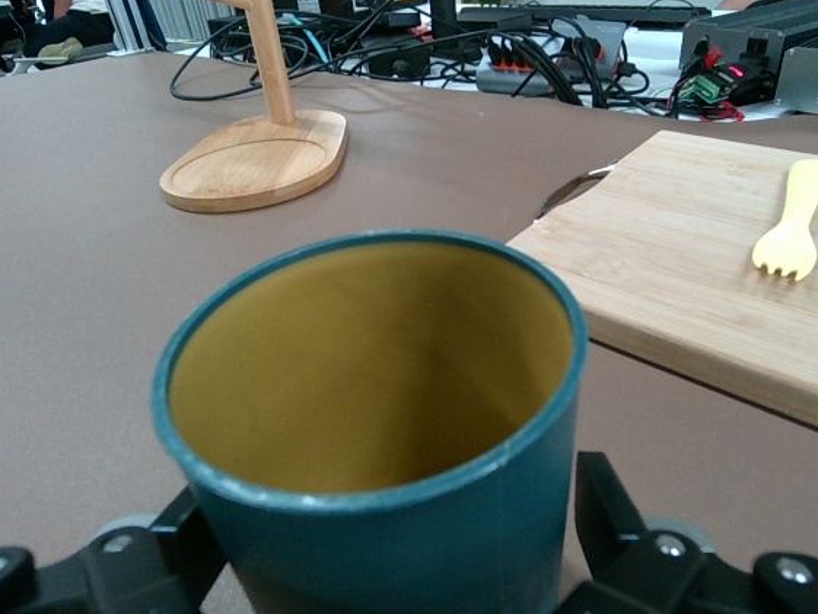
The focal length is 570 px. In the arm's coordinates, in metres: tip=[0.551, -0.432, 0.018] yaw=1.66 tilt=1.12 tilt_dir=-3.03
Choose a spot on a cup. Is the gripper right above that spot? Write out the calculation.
Cup: pixel (363, 406)
Where the gripper would land: (420, 534)
Offset right in the image ≈ -0.013 m
Offset up in the image ≈ 0.014 m
Image right, in the arm's axes = (cos(yaw), sin(yaw)) = (cos(1.66), sin(1.66)) = (-0.089, 0.996)
Image up, in the arm's axes = (-sin(yaw), cos(yaw)) = (-0.996, -0.089)
Move = offset right × image right + offset up × image up = -0.013 × (-0.089, 0.996) + 0.014 × (-0.996, -0.089) = (-0.013, -0.014) m
Target = tip + move = (0.551, -0.432) + (-0.013, -0.014) = (0.538, -0.446) m
Length of the move = √((-0.013)² + (-0.014)²) = 0.019 m
Lined up (within 0.02 m)? 0.019 < 0.02, so yes
